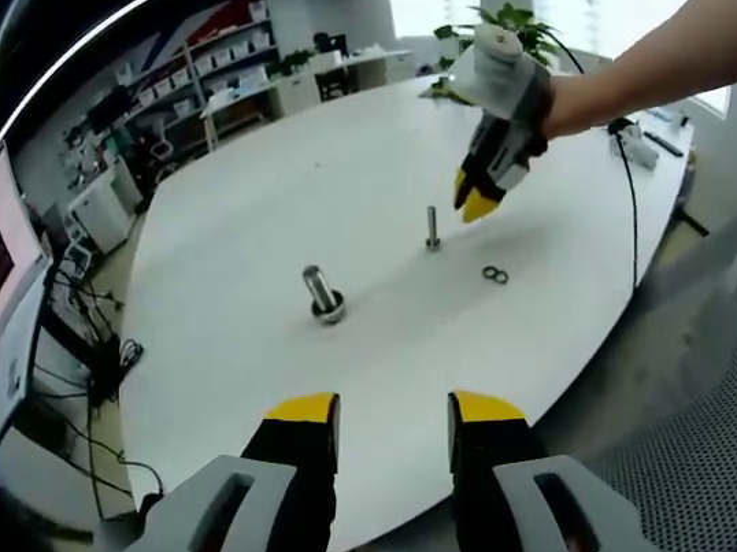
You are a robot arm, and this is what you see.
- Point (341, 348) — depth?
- 11.4in
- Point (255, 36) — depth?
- 124.2in
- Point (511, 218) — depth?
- 14.5in
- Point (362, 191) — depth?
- 18.8in
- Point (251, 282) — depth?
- 15.0in
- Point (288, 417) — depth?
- 3.5in
